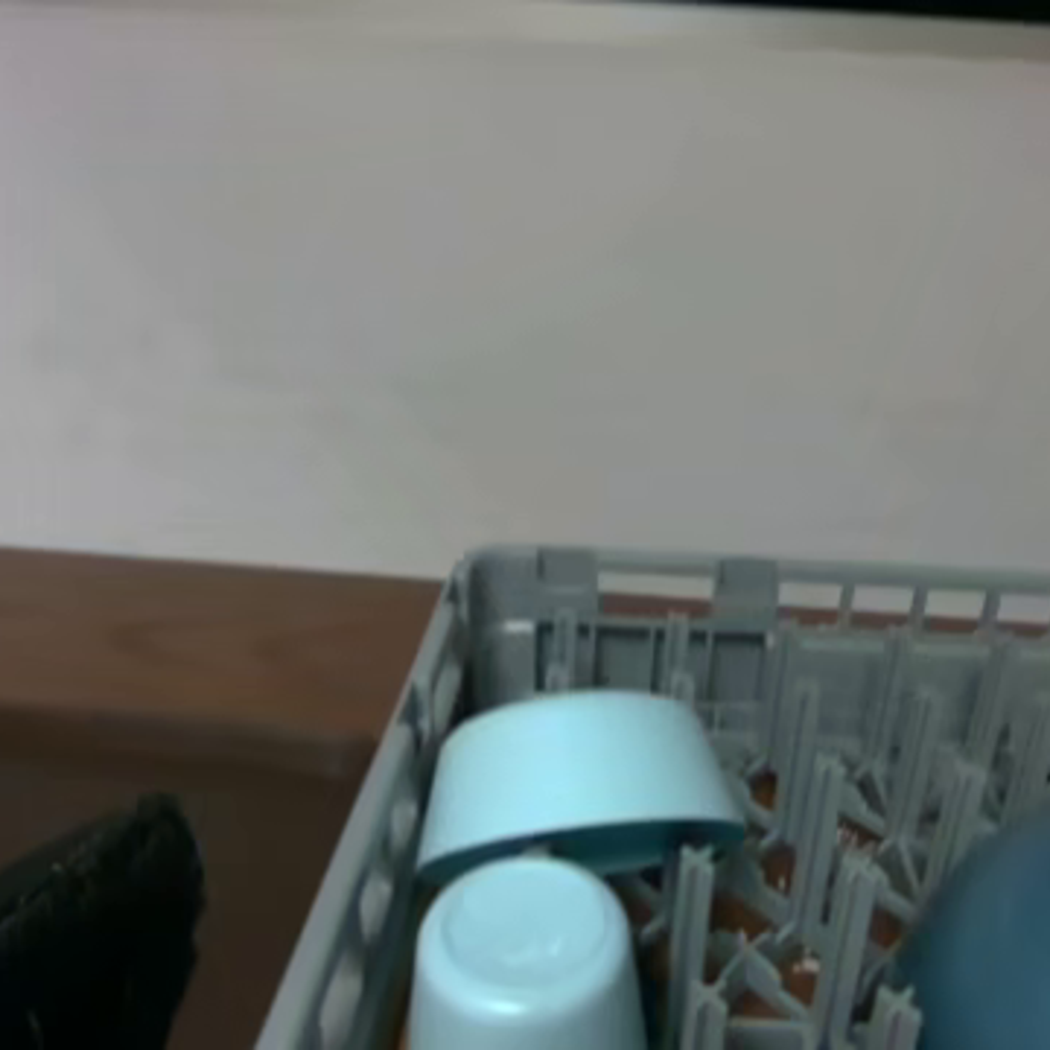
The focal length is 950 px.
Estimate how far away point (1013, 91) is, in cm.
55.0
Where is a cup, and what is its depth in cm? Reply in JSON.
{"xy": [523, 987], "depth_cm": 23.5}
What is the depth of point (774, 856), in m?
0.428
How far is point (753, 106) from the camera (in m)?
0.558
